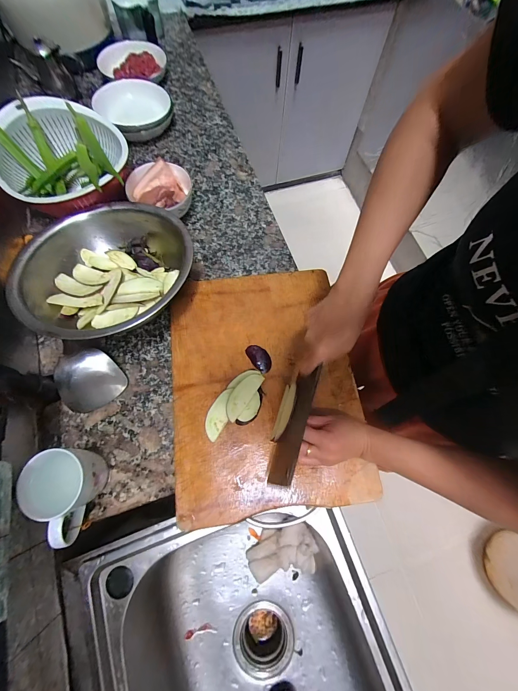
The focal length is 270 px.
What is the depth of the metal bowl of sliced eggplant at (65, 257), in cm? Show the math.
Edges: (5, 299), (192, 244)
Real size ≈ 33.6 cm
Size in pixels = √((192 - 5)² + (299 - 244)²) = 195 px
Depth = focal length × real size / size in pixels = 270 × 33.6 / 195 = 46.5 cm
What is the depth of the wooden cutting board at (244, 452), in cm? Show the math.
Edges: (275, 273), (275, 508)
Real size ≈ 38.1 cm
Size in pixels = 508 - 273 = 235 px
Depth = focal length × real size / size in pixels = 270 × 38.1 / 235 = 43.8 cm
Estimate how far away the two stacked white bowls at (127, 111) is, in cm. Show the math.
Edges: (92, 107), (173, 107)
Real size ≈ 19.4 cm
Size in pixels = 173 - 92 = 81 px
Depth = focal length × real size / size in pixels = 270 × 19.4 / 81 = 64.7 cm
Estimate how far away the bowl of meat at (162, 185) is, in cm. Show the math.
Edges: (127, 178), (191, 201)
Real size ≈ 13.8 cm
Size in pixels = √((191 - 127)² + (201 - 178)²) = 68 px
Depth = focal length × real size / size in pixels = 270 × 13.8 / 68 = 54.8 cm
